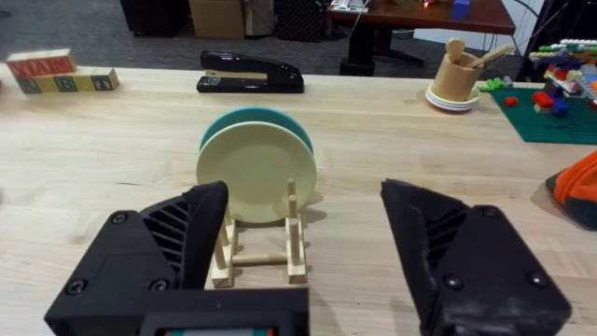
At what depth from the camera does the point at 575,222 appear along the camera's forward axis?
365 millimetres

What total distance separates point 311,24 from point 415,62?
3.160 ft

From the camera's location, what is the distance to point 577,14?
5.852 feet

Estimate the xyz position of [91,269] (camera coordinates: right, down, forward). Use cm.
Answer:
(-7.2, 3.6, 11.6)

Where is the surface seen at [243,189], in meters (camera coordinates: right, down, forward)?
(-0.057, 0.025, 0.329)

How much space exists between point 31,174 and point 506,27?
4.402ft

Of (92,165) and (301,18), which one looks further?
(301,18)

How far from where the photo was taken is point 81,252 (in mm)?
337

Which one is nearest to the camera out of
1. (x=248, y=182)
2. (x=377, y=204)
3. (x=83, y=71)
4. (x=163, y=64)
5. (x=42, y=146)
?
(x=248, y=182)

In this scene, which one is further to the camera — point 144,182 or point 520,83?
point 520,83

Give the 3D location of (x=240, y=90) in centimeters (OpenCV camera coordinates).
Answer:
(-10.7, -12.5, 58.3)

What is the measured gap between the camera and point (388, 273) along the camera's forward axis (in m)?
0.32

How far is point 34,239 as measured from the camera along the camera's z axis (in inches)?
13.76

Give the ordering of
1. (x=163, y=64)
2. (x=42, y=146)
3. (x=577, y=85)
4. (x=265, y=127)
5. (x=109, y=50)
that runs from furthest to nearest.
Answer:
1. (x=109, y=50)
2. (x=163, y=64)
3. (x=577, y=85)
4. (x=42, y=146)
5. (x=265, y=127)

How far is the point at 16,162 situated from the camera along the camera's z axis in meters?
0.44

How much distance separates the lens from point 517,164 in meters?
0.44

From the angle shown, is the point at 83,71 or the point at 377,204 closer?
the point at 377,204

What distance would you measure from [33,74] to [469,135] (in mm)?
699

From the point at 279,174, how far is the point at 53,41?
12.220ft

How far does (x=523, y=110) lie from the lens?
1.753 ft

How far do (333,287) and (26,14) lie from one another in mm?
4832

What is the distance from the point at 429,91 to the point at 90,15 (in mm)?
4258

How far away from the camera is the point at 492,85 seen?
59.2cm
